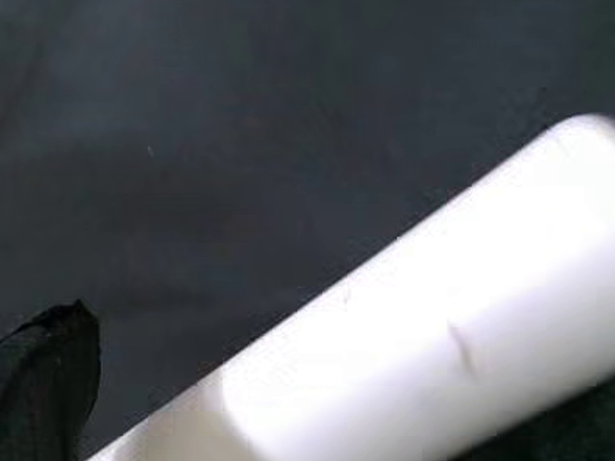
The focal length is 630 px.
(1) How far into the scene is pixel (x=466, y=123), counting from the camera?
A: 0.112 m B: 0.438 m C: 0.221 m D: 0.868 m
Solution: A
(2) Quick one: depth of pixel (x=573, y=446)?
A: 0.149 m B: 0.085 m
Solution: B
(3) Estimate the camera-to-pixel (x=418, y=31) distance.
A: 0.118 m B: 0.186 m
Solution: A
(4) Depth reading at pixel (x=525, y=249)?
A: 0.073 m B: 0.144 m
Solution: A
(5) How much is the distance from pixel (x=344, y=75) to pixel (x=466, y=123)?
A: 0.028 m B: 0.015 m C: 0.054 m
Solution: A
